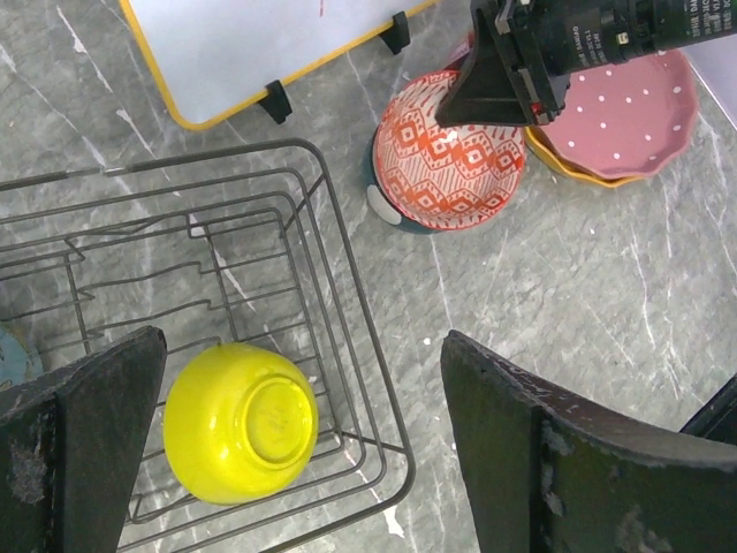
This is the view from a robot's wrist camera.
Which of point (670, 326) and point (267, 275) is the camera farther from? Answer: Point (670, 326).
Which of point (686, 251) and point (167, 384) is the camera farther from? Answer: Point (686, 251).
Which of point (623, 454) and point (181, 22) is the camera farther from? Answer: Point (181, 22).
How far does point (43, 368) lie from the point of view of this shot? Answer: I'd say 36.0cm.
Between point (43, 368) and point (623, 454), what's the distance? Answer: About 41.3cm.
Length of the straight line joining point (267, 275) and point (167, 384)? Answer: ~12.2cm
